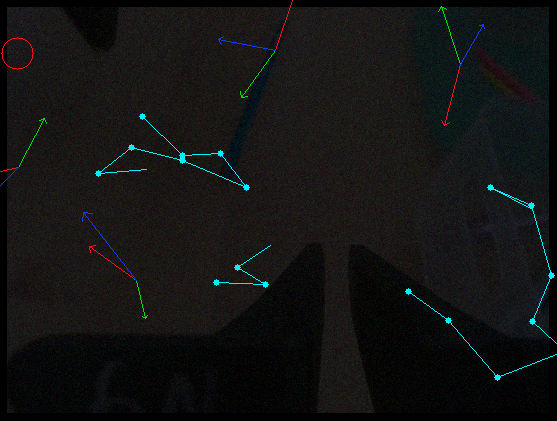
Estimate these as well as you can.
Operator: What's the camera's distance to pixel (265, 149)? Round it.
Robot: 24 cm
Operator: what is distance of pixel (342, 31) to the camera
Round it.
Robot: 32 cm
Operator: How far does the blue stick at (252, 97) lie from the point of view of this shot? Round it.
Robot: 26 cm
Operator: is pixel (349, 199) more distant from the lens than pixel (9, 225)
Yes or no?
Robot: yes
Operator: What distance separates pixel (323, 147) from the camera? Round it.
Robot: 25 cm
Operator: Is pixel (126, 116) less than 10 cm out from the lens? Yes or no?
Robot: no
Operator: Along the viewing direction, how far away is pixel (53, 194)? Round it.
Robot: 20 cm
